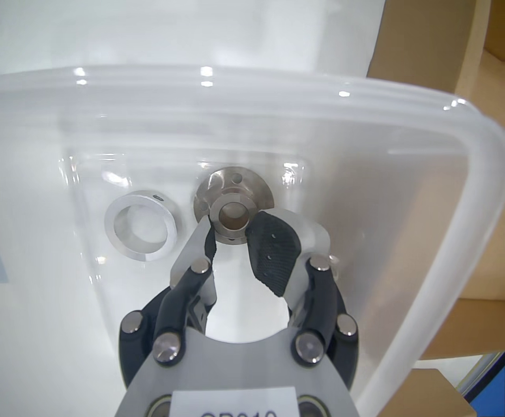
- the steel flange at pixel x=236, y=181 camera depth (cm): 13
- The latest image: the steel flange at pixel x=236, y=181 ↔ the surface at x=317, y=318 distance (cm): 9
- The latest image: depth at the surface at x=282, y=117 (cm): 13
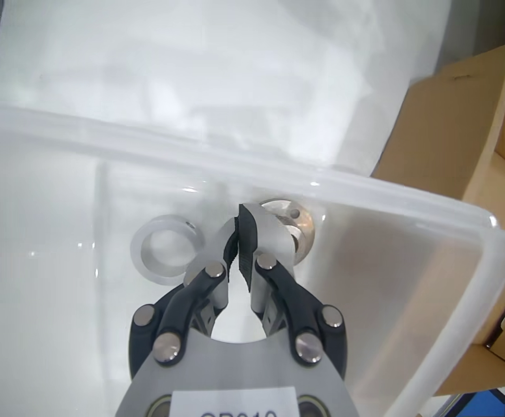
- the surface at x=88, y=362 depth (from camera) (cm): 17
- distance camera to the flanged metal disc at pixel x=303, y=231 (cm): 15
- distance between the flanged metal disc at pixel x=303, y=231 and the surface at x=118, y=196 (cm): 14
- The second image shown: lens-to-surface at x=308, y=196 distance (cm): 15
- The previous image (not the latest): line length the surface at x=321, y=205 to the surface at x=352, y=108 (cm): 7
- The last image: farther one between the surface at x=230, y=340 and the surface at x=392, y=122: surface at x=230, y=340
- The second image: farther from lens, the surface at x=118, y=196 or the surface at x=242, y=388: surface at x=118, y=196
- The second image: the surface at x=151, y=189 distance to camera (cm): 14
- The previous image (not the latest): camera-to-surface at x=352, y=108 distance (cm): 12
